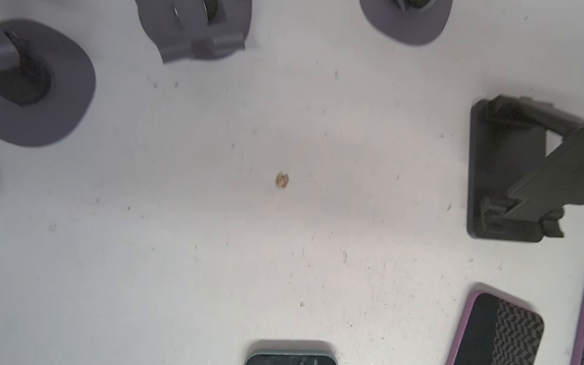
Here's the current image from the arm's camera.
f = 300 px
**Question:** What's the distance from my viewpoint to pixel (300, 33) (centimetres)? Return JSON.
**Answer:** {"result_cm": 27.5}

**Question:** If I'm looking through this camera, how far away is pixel (405, 224) (centimetres)? Return JSON.
**Answer:** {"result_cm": 24.3}

**Question:** What's the distance from my viewpoint to pixel (228, 144) (centimetres)? Return JSON.
**Answer:** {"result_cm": 25.5}

**Question:** Estimate how far from the lens pixel (333, 204) is. Give it in centimetres. Return JSON.
**Answer:** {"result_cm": 24.6}

**Question:** please estimate depth for pixel (294, 161)
Give it in centimetres. Return JSON.
**Answer:** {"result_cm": 25.3}

